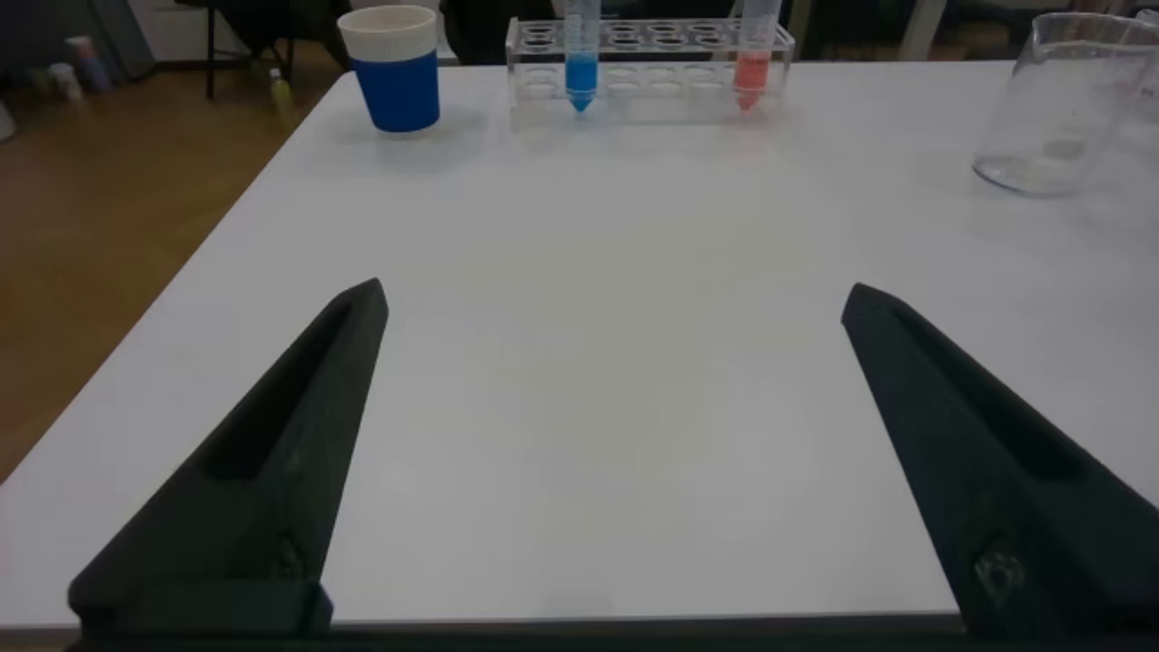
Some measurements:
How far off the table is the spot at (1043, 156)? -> 31 mm
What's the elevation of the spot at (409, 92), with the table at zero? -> 40 mm
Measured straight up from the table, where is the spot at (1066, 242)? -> 0 mm
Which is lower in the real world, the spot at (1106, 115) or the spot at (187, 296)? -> the spot at (187, 296)
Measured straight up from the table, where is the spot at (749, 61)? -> 54 mm
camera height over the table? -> 218 mm
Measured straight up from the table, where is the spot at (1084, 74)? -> 85 mm
